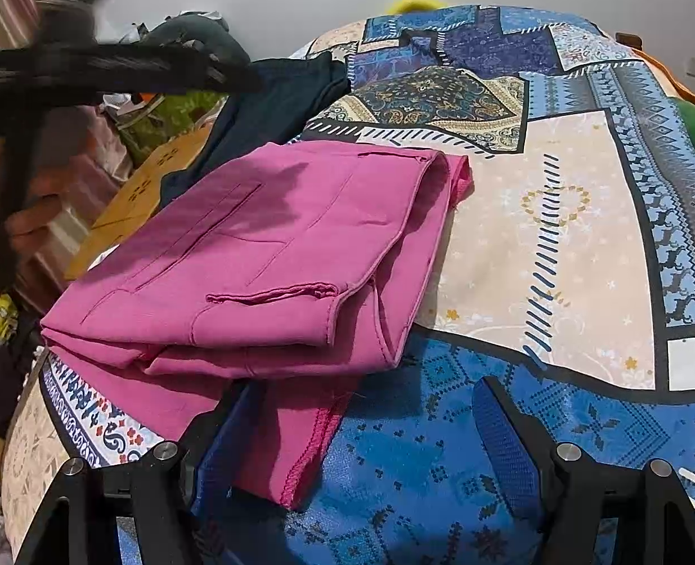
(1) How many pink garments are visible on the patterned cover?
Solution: One garment.
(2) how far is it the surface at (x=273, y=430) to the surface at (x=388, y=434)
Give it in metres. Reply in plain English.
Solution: It comes to 0.040 meters.
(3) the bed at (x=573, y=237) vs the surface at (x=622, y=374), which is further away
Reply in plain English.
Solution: The bed at (x=573, y=237), it's more distant.
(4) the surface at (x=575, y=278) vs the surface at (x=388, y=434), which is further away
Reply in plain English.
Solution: The more distant is the surface at (x=575, y=278).
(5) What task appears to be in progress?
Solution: A garment appears to be in the process of being folded on a bed.
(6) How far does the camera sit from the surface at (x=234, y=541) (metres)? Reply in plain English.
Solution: Around 0.083 meters.
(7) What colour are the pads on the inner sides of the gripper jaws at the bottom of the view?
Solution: The pads are blue.
